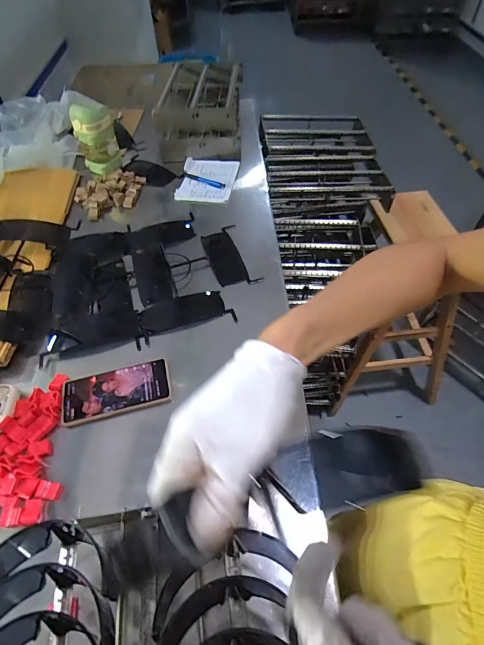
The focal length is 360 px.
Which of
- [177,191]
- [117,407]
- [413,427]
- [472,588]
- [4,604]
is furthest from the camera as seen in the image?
[413,427]

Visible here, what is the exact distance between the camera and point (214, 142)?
3.073 feet

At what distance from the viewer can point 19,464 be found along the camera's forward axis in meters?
0.486

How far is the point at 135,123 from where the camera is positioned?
1.118m

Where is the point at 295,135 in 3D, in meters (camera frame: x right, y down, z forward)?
(0.159, -0.558, 1.084)

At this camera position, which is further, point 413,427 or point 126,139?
point 413,427

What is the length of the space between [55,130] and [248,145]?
0.538m

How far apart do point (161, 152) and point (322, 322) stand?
0.857 meters

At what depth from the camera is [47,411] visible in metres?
0.531

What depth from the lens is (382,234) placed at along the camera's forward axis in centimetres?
105.8

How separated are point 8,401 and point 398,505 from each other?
560 millimetres

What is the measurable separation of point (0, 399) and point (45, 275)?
0.256 m

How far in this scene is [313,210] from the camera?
950mm

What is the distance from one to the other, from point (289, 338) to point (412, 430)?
1.272 metres

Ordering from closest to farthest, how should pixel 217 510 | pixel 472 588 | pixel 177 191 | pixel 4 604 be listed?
pixel 217 510 < pixel 472 588 < pixel 4 604 < pixel 177 191

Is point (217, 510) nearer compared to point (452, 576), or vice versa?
point (217, 510)

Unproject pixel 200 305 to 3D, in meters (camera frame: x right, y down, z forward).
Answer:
(-0.087, -0.036, 0.761)

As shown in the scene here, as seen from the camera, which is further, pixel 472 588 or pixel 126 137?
pixel 126 137

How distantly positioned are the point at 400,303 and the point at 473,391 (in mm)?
1390

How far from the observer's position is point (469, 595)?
295mm

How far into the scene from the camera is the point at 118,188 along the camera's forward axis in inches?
34.54

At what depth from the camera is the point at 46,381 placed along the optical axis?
600 mm

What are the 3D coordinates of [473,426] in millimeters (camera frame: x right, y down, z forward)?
(843, 379, 1326)
